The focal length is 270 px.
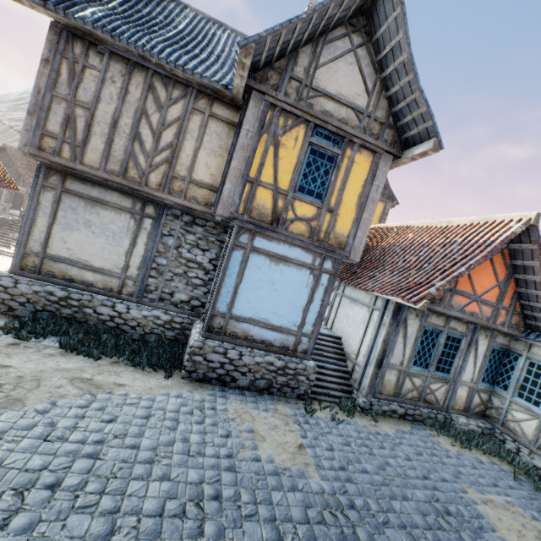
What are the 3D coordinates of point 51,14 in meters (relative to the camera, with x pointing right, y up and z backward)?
(-4.68, 5.48, -5.80)

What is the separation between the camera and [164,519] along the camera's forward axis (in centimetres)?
324

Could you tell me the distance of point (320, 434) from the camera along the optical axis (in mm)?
5914

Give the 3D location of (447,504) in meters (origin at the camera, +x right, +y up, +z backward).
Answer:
(3.27, -4.31, -4.99)

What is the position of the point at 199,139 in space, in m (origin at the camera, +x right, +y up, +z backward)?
(-1.83, 3.38, -7.00)

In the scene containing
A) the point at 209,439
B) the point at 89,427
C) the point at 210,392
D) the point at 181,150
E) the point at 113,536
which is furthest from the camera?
the point at 181,150

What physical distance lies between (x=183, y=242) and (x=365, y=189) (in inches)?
208

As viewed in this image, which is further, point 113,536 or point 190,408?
point 190,408

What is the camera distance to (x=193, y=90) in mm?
6836

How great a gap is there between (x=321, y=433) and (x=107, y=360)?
5.11 metres

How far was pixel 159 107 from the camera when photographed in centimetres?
671

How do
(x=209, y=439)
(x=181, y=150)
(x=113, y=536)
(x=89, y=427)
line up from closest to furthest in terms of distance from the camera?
(x=113, y=536) < (x=89, y=427) < (x=209, y=439) < (x=181, y=150)

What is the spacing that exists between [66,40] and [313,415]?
34.3 ft

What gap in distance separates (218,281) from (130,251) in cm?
286

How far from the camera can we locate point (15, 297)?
6836 mm

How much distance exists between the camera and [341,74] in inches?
266

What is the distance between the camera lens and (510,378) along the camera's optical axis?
8.45 metres

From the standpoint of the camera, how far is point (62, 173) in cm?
693

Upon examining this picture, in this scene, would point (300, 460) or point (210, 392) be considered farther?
point (210, 392)

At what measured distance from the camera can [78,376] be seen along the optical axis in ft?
17.5

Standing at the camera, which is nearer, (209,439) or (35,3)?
(209,439)

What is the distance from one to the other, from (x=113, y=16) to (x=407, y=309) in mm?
10621

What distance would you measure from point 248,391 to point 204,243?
422 centimetres
